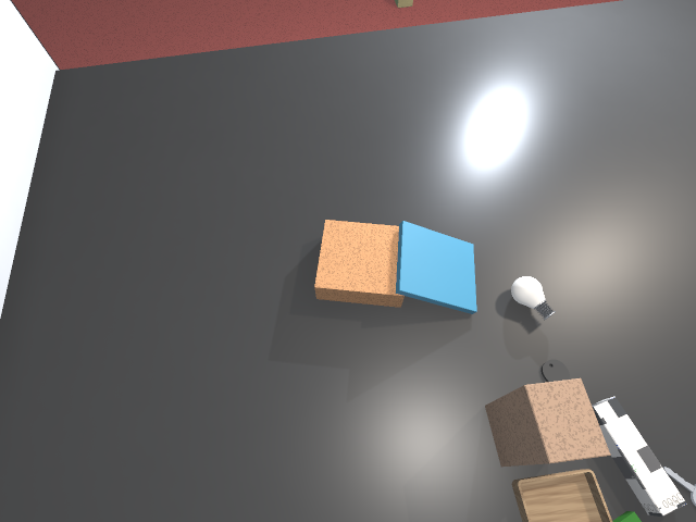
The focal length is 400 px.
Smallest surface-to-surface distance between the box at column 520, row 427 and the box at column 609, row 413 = 5.3 centimetres
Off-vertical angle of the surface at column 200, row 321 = 90 degrees
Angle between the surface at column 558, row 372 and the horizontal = 1 degree
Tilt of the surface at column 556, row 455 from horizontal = 1 degree
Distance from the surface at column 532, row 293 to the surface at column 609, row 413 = 13.8 centimetres
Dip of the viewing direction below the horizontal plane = 61 degrees
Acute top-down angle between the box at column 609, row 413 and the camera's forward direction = 21 degrees
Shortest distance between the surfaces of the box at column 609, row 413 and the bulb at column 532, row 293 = 9.6 centimetres
